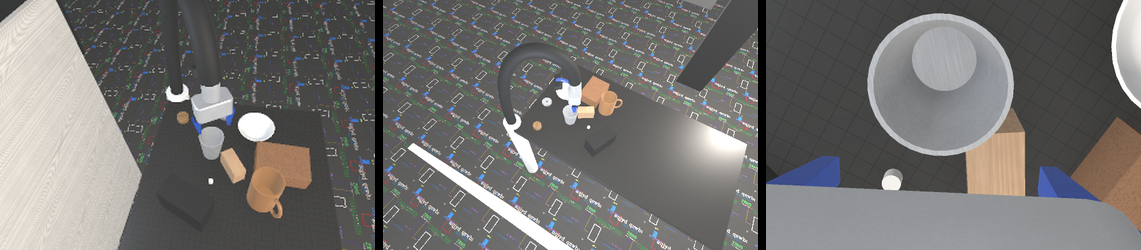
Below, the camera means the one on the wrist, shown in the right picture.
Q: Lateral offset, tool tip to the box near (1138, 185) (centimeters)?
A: About 12.5 centimeters to the right, I think.
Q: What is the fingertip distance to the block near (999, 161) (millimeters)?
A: roughly 115 millimeters
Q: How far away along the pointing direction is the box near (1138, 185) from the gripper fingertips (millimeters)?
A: That'd be 107 millimeters.
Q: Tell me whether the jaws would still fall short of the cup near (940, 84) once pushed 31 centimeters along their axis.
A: no
